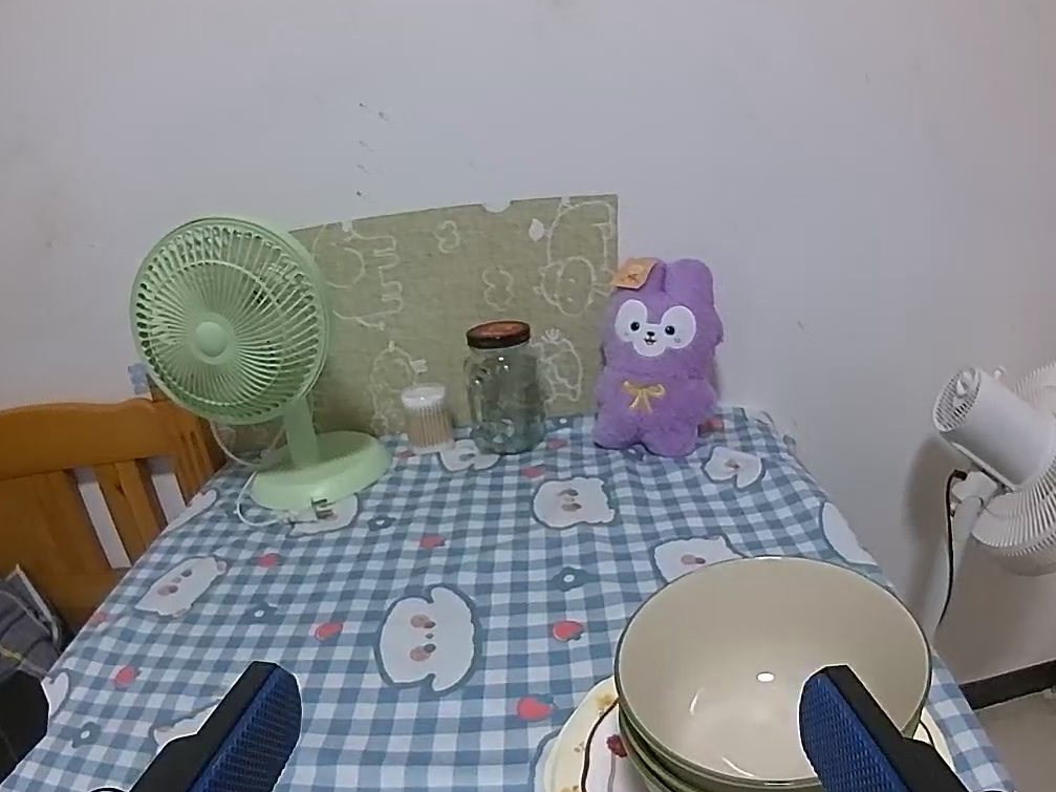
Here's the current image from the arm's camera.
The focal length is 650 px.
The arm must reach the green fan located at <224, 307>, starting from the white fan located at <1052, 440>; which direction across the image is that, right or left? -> left
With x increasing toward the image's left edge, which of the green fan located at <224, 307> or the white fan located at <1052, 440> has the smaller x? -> the white fan
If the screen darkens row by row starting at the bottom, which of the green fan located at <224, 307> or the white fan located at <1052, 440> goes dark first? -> the white fan
